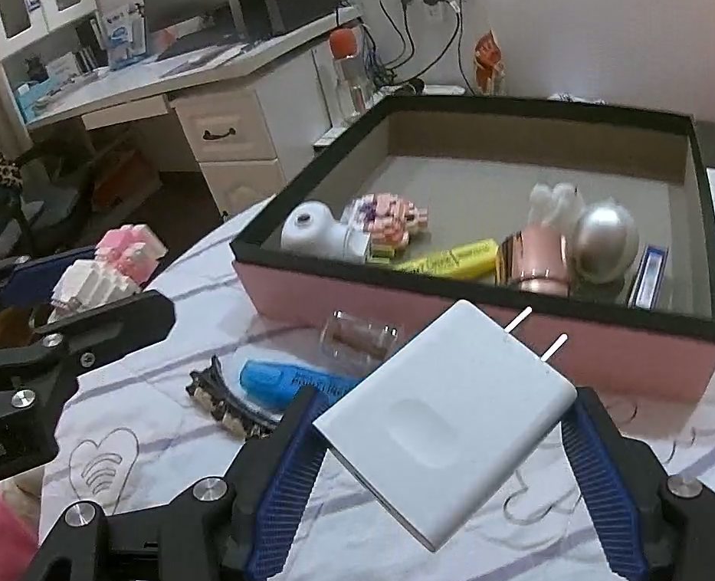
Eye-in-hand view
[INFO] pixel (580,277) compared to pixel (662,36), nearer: Pixel (580,277).
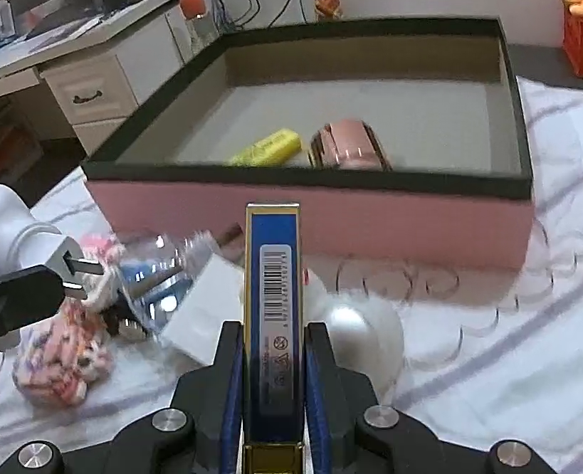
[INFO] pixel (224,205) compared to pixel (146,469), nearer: Pixel (146,469).
